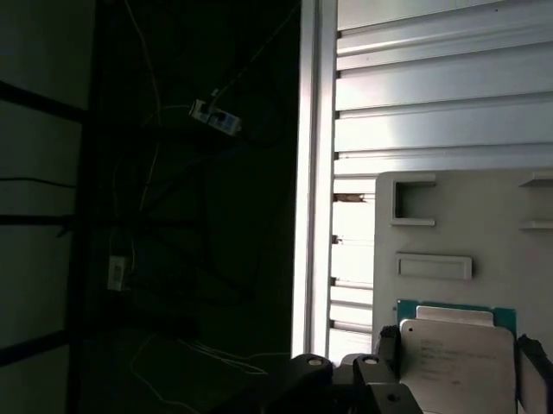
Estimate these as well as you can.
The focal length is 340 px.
Out of the spot at pixel x=123, y=209 and the spot at pixel x=480, y=296, which is closer in?
spot at pixel x=480, y=296

Quick one: depth of the spot at pixel x=324, y=83 in meters? Just the number.
0.30

Let me check the distance from the spot at pixel x=179, y=230 to the spot at pixel x=213, y=121. Give it in meters. Just the number.
0.44

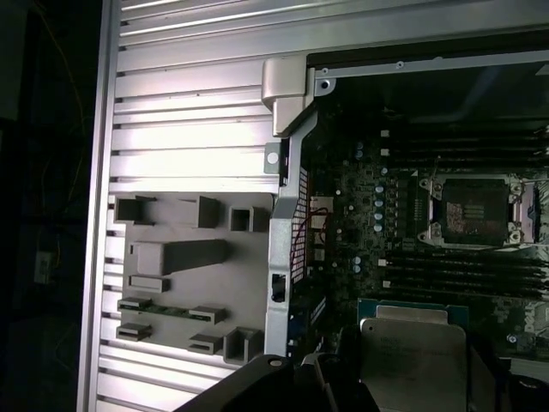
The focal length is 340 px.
Out of the spot at pixel x=446, y=102 and the spot at pixel x=444, y=245, which is closer in?
spot at pixel x=446, y=102

Quick one: depth of the spot at pixel x=487, y=227 in meters? Just the number.
0.30

Let me check the distance from the spot at pixel x=250, y=341 to the spot at pixel x=103, y=350. Give it in meters. Just the number.
0.23

